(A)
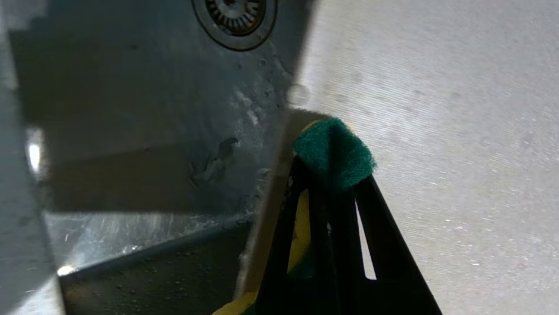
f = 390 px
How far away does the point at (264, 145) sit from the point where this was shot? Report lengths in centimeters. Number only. 49.3
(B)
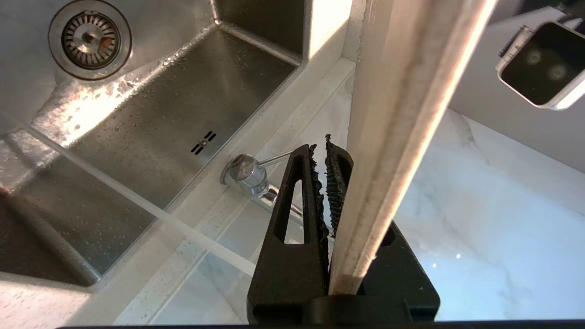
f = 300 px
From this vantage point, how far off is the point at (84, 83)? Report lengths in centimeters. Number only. 44.0
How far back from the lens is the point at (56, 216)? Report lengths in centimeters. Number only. 42.1
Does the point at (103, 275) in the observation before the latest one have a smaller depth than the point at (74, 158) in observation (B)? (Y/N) Y
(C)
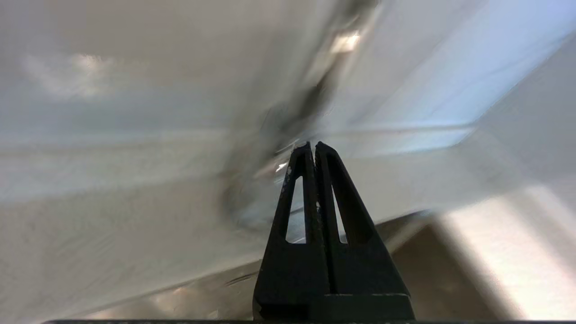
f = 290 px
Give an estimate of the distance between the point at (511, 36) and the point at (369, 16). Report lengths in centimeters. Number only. 24.2
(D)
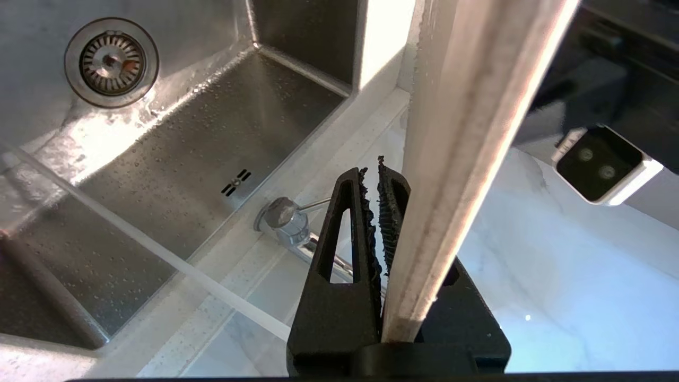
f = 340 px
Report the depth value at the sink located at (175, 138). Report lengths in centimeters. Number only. 51.9
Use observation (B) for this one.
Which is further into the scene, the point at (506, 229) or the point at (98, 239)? point at (506, 229)
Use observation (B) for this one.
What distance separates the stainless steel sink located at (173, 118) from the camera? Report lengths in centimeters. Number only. 50.7
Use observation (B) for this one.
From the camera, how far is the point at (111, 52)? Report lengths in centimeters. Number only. 45.5
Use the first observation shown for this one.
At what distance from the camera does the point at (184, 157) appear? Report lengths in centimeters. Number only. 42.8
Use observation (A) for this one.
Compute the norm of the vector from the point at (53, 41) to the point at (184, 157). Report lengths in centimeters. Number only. 15.8
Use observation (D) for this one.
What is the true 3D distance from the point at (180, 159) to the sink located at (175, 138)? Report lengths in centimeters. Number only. 3.9
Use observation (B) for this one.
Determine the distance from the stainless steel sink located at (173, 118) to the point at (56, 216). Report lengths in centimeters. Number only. 22.3
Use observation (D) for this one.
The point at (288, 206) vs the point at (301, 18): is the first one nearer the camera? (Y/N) Y
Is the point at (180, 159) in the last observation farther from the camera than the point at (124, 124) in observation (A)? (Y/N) Y
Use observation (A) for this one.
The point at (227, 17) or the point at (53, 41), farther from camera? point at (227, 17)
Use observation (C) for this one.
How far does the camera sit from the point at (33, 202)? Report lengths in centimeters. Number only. 21.3
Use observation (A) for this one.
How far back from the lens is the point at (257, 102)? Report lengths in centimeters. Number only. 48.2
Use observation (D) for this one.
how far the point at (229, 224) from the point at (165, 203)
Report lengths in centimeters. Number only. 9.5
